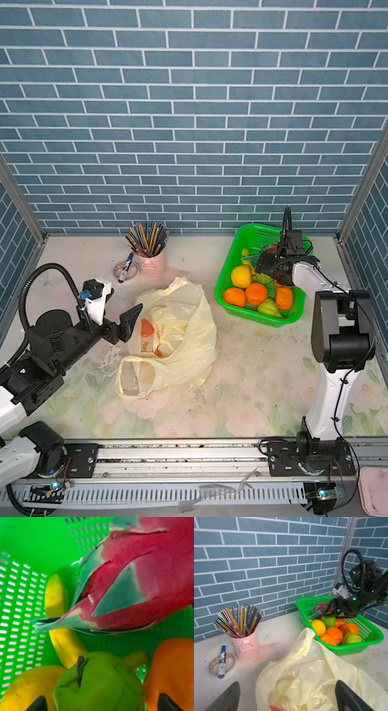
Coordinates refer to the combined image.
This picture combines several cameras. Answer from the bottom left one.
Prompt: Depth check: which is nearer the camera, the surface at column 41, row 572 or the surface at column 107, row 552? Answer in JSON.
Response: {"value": "surface at column 107, row 552"}

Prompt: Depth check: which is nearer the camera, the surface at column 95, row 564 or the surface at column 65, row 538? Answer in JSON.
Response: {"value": "surface at column 95, row 564"}

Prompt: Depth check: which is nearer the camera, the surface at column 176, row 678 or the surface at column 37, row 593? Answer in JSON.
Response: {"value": "surface at column 176, row 678"}

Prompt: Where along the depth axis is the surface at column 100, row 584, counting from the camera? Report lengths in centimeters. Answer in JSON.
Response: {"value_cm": 9.8}

